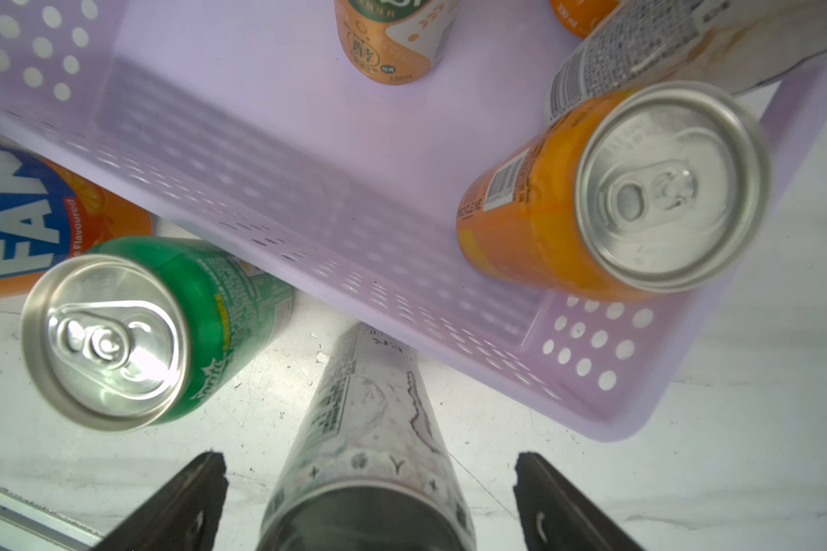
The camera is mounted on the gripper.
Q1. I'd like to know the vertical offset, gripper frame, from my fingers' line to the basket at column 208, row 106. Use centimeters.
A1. up by 9.2 cm

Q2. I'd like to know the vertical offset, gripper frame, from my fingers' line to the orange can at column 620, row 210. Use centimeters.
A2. up by 6.5 cm

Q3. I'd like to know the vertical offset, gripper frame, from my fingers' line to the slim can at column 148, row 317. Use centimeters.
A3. up by 3.4 cm

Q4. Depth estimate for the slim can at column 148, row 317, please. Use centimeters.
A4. about 10.3 cm

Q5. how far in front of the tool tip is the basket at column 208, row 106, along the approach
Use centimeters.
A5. about 16.3 cm

